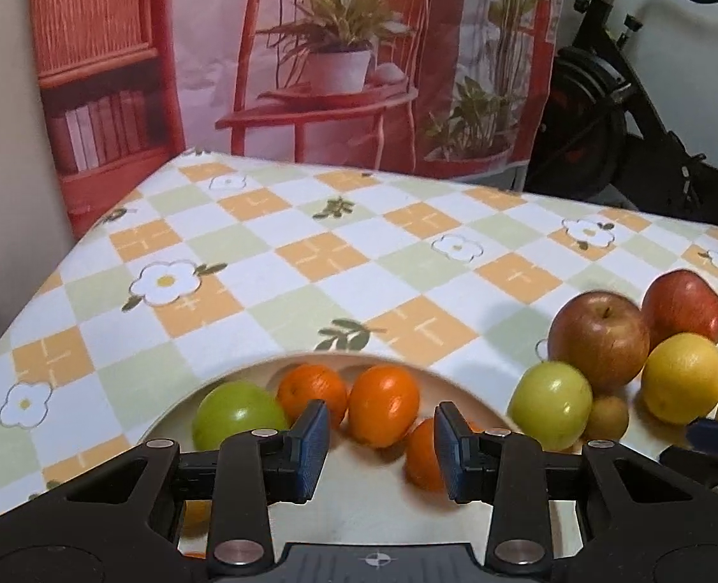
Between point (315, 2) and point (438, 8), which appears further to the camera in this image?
point (438, 8)

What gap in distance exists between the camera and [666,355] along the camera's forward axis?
239 mm

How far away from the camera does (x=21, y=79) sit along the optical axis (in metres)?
0.69

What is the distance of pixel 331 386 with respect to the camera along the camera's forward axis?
8.97 inches

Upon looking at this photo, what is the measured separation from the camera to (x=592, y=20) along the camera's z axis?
43.22 inches

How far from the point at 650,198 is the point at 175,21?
4.169 ft

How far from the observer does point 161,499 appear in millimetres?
76

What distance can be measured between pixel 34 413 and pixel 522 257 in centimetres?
38.9

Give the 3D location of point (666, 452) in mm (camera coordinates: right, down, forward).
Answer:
(147, 77, 185)

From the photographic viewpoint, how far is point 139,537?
6.0cm

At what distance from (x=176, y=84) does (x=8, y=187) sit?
1.557 ft

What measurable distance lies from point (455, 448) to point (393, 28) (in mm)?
929

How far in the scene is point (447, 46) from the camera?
3.137ft

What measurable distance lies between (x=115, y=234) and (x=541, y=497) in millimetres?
418

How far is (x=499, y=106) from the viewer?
1.15 meters

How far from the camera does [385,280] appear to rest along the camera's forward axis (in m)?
0.36

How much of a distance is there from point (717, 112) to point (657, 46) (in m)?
0.29

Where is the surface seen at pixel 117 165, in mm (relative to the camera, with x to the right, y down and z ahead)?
(-382, -198, 669)

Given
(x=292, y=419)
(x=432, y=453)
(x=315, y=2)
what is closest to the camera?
(x=432, y=453)

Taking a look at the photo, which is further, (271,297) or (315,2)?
(315,2)

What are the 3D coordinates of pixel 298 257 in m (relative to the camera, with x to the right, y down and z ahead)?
(-0.048, -0.027, 0.376)

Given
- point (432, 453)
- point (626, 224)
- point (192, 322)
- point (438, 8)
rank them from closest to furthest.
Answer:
point (432, 453) < point (192, 322) < point (626, 224) < point (438, 8)
